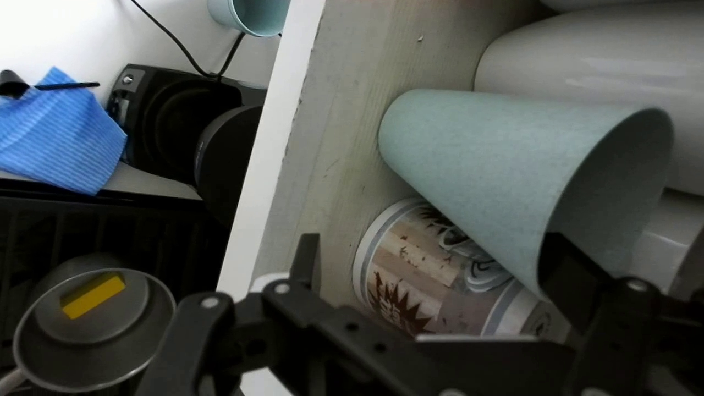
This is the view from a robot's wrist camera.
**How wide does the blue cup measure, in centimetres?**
About 7.7 cm across.

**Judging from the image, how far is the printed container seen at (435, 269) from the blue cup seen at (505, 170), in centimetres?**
8.8 cm

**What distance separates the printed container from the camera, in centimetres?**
Maybe 23.0 cm.

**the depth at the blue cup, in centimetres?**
It's roughly 16.0 cm from the lens.

